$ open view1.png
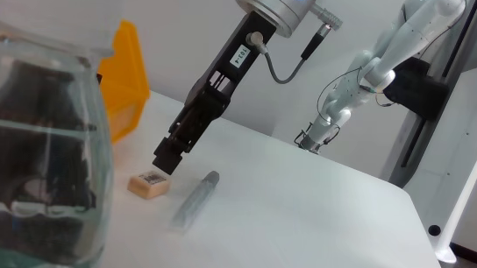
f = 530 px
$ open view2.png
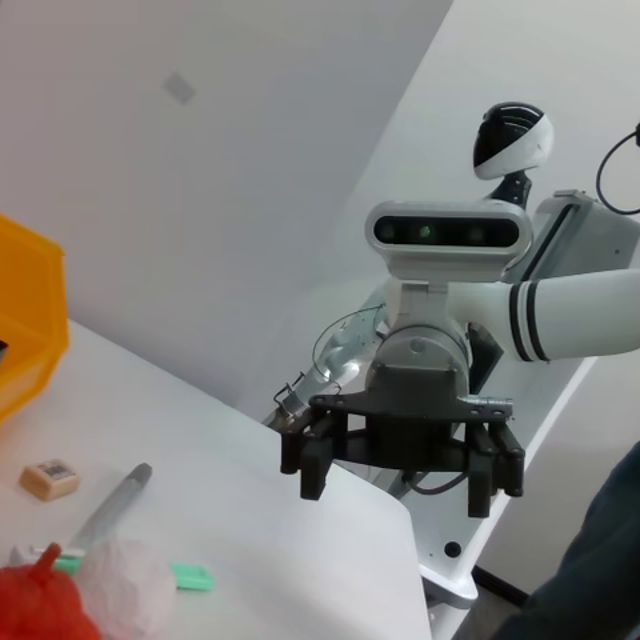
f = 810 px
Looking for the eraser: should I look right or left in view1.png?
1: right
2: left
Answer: 2
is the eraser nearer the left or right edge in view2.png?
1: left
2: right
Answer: 1
